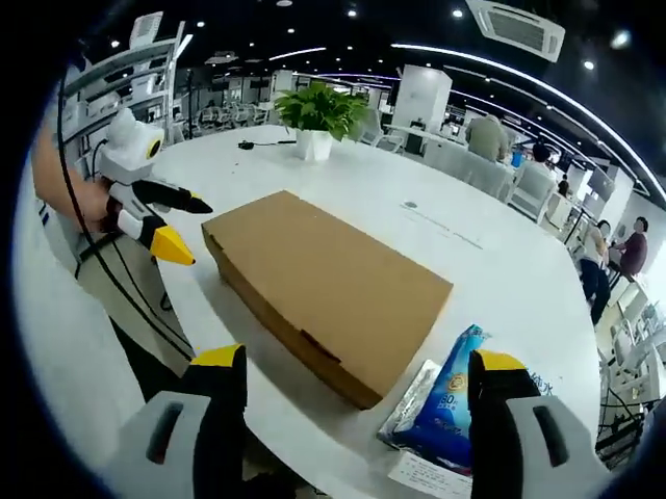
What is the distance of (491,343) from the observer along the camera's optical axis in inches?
10.78

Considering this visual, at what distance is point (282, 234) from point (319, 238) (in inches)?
1.80

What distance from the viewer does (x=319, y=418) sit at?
0.588 ft

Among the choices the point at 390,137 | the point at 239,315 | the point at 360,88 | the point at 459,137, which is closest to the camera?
the point at 239,315

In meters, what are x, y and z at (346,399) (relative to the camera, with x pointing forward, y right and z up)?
(0.199, -0.004, -0.157)

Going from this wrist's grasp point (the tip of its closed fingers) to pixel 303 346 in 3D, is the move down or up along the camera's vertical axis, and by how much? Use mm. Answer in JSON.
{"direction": "down", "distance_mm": 25}

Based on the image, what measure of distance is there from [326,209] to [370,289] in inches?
13.28

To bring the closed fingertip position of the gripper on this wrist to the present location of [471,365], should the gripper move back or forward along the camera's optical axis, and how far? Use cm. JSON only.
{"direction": "back", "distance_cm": 4.1}

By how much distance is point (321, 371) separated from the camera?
7.42 inches

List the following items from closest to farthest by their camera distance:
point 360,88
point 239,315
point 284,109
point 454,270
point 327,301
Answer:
1. point 327,301
2. point 239,315
3. point 454,270
4. point 284,109
5. point 360,88

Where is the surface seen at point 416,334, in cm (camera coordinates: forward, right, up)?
(17.4, 5.8, -6.9)

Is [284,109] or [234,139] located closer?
[284,109]

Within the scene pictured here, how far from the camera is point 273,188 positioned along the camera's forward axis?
22.02 inches

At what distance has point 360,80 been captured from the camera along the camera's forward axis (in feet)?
16.66

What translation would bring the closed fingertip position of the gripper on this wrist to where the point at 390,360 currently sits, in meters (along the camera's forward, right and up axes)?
(0.025, 0.020, -0.026)

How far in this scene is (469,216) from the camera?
63.2 centimetres

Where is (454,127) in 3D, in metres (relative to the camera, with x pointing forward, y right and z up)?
(4.477, 2.669, 3.255)

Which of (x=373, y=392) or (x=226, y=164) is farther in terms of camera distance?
(x=226, y=164)

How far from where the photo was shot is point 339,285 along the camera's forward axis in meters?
0.21

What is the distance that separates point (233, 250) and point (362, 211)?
35.9 centimetres

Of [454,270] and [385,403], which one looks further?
[454,270]

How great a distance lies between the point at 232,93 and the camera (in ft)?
14.66

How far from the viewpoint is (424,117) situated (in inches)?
167.99

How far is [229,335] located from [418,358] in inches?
9.57

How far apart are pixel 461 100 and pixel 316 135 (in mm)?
6309

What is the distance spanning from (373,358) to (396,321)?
0.04 metres

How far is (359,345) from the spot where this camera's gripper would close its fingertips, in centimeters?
3.5
